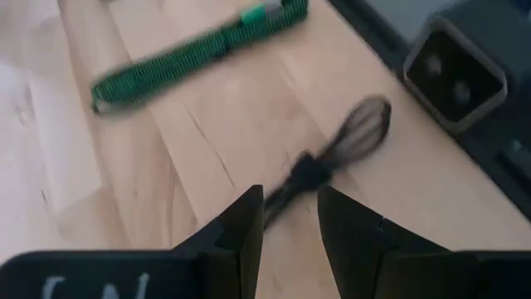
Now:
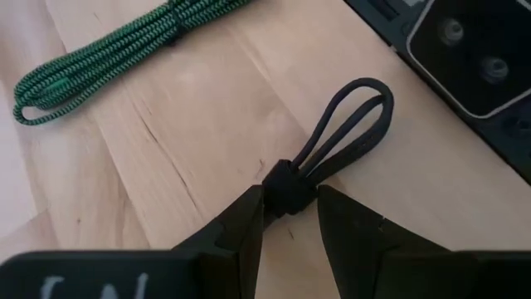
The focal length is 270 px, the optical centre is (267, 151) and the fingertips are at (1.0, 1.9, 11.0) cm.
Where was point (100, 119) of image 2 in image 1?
[156, 114]
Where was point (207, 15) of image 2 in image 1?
[249, 37]
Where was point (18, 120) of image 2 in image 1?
[93, 110]
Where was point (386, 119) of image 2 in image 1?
[385, 125]
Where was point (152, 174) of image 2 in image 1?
[198, 159]
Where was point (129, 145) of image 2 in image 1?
[180, 136]
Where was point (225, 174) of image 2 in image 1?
[258, 162]
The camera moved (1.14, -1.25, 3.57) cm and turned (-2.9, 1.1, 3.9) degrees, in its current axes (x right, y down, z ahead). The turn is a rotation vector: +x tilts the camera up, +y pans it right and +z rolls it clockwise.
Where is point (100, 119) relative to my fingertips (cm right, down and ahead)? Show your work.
Match in image 1: (156, 114)
Lens distortion: small
With the camera's turn undone = (156, 114) rotated by (2.9, -1.1, -3.9) degrees = (146, 108)
Shift in x = 146 − 100 = 46 px
Pixels from centre = 146 − 267 = -121 px
Depth = (focal length × move right − pixels from centre × move ahead) ÷ shift = (270 × 1.14 − (-121) × 3.57) ÷ 46 = (307.8 − (-431.97)) ÷ 46 = 739.77 ÷ 46 = 16.1 cm
Right of the camera ≈ -10.1 cm
Down from the camera ≈ -2.0 cm
From the fingertips = (right, down, depth) − fingertips = (-10.1, -2.0, 16.1) − (1.0, 1.9, 11.0) = (-11.1, -3.9, 5.1) cm
Between the fingers? no
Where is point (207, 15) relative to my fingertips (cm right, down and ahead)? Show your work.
Match in image 1: (249, 37)
Lens distortion: small
With the camera's turn undone = (249, 37) rotated by (2.9, -1.1, -3.9) degrees = (235, 22)
Shift in x = 235 − 207 = 28 px
Pixels from centre = 235 − 267 = -32 px
Depth = (focal length × move right − pixels from centre × move ahead) ÷ shift = (270 × 1.14 − (-32) × 3.57) ÷ 28 = (307.8 − (-114.24)) ÷ 28 = 422.04 ÷ 28 = 15.1 cm
Right of the camera = (x − centre x) × depth ÷ focal length = (207 − 267) × 15.1 ÷ 270 = -3.4 cm
Down from the camera = (y − centre y) × depth ÷ focal length = (15 − 151) × 15.1 ÷ 270 = -7.6 cm
From the fingertips = (right, down, depth) − fingertips = (-3.4, -7.6, 15.1) − (1.0, 1.9, 11.0) = (-4.4, -9.5, 4.1) cm
Between the fingers? no
